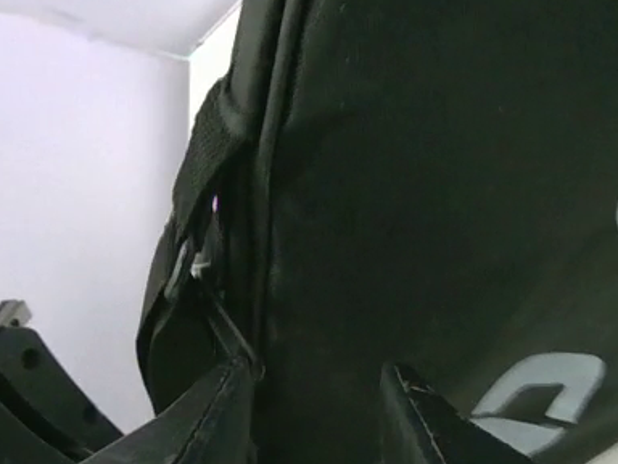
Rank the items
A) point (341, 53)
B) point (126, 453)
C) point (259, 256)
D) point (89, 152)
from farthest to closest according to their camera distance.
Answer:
point (89, 152), point (259, 256), point (341, 53), point (126, 453)

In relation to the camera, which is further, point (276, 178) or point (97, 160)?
point (97, 160)

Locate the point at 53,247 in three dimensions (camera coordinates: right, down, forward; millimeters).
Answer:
(-303, 19, 837)

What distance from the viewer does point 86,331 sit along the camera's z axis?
0.84m

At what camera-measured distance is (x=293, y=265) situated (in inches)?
5.23

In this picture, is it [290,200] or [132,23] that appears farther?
[132,23]

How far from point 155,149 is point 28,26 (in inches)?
8.09

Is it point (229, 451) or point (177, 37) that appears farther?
point (177, 37)

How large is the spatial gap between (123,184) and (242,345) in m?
0.79

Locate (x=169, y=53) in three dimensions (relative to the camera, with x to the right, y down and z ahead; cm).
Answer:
(-18.6, -23.7, 96.1)

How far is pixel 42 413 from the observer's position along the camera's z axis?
0.797ft

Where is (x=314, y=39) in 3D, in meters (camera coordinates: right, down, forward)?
(0.001, -0.029, 0.108)

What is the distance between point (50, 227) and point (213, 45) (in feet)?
0.99

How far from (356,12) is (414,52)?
0.01 meters

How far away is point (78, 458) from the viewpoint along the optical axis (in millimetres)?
249

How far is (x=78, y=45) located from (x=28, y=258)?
0.28 metres

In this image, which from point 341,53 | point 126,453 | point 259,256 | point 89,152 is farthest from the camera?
point 89,152

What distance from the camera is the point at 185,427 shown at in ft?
0.33

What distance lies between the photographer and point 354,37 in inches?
4.28

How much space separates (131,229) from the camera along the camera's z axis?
89.3 centimetres

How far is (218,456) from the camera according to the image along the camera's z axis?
10.2cm

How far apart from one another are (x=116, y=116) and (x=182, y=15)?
0.15m

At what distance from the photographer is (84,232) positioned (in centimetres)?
85.9
